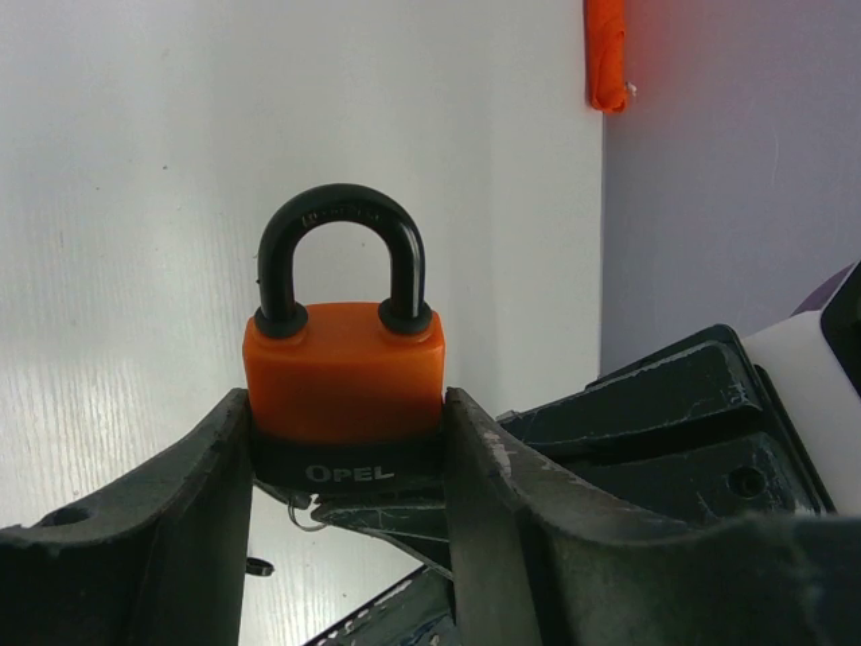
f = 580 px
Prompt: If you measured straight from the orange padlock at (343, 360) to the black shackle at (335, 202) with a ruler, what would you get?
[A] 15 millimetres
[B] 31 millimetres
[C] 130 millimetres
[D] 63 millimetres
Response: [B] 31 millimetres

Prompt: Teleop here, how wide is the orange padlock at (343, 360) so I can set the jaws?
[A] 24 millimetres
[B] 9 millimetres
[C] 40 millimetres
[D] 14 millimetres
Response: [C] 40 millimetres

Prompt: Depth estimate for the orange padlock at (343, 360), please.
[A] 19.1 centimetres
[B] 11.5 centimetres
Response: [B] 11.5 centimetres

